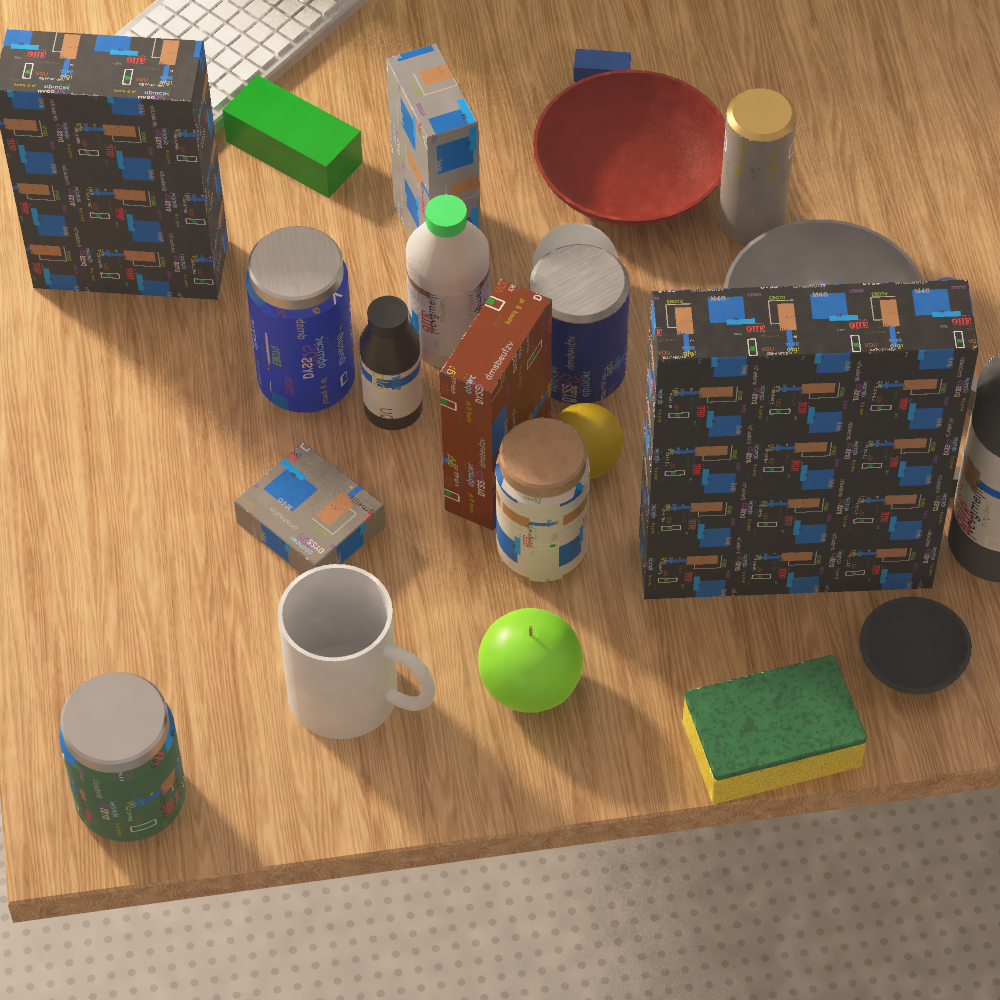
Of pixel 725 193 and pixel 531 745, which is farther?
pixel 725 193

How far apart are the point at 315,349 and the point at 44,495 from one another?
232mm

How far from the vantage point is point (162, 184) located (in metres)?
2.355

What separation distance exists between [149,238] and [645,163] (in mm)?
409

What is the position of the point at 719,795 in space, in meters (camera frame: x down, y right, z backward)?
(0.205, 0.152, -2.202)

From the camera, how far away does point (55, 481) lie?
2.371 metres

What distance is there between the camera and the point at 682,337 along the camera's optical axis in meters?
2.079

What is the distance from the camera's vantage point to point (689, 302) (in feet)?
6.873

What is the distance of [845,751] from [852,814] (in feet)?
2.615

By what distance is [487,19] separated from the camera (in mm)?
2631

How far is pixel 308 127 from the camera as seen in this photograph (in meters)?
2.515

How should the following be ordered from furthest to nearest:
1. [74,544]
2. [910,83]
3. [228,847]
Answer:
[910,83] > [74,544] > [228,847]

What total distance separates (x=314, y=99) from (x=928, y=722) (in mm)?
743

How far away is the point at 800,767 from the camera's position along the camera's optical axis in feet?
7.224

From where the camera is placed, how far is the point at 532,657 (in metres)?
2.205

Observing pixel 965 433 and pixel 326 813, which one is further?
pixel 965 433

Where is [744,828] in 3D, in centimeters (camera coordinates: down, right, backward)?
(30.8, 22.9, -297.6)

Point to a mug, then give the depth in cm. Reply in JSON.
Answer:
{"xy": [342, 628], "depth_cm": 226.6}

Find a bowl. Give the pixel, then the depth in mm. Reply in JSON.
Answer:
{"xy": [915, 645], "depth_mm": 2280}
